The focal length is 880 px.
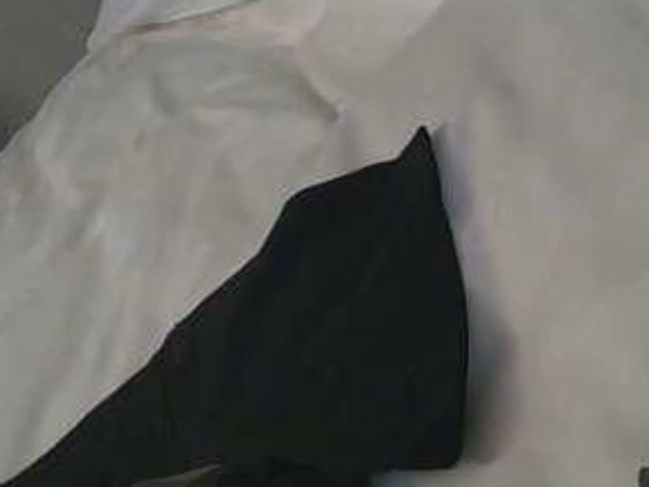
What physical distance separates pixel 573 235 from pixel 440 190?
0.084 meters

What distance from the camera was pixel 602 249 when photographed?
28.8 cm

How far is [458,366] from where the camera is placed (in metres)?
0.303

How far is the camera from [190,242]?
58.2 centimetres

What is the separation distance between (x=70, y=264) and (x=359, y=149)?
35.9 cm

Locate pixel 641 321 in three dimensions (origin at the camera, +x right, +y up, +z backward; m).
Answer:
(0.095, -0.023, -0.258)

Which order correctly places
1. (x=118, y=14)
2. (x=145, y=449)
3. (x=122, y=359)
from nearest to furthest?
(x=145, y=449) → (x=122, y=359) → (x=118, y=14)

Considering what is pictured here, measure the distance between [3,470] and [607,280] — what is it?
1.398ft

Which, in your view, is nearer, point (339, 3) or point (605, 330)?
point (605, 330)

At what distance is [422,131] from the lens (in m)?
0.400

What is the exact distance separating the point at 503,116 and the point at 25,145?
107.3 centimetres

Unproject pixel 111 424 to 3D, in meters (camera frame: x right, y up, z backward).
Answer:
(-0.118, -0.102, -0.499)

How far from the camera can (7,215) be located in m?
1.062

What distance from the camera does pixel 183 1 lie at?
100.0 centimetres

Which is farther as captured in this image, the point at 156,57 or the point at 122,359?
the point at 156,57

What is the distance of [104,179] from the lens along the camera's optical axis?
791 millimetres

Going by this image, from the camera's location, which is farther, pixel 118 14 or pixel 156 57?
pixel 118 14

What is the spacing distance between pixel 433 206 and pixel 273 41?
1.635 ft

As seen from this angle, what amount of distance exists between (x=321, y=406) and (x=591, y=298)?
11.9cm

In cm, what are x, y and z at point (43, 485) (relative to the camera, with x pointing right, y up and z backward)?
(-15.9, -13.8, -50.8)

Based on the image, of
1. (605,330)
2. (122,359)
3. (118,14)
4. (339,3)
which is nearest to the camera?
(605,330)

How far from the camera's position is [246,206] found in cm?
56.0

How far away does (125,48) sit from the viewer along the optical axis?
3.753ft
